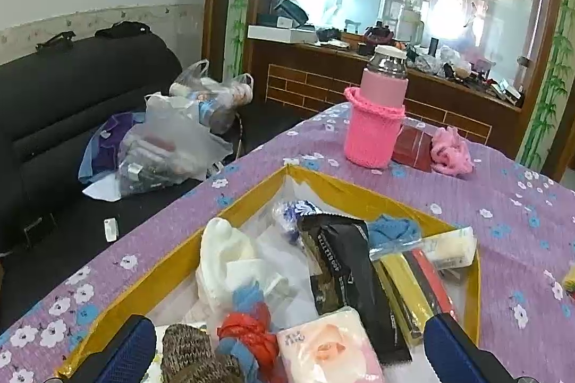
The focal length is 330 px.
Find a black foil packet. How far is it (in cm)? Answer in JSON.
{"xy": [343, 273], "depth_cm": 24.9}
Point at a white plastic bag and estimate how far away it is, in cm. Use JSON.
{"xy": [227, 262], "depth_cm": 24.0}
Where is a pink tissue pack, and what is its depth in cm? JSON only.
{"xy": [332, 368], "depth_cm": 18.1}
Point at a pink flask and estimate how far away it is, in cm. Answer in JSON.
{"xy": [385, 70], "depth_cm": 42.0}
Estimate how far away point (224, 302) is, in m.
0.23
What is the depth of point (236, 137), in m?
1.16
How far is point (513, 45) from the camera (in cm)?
100.5
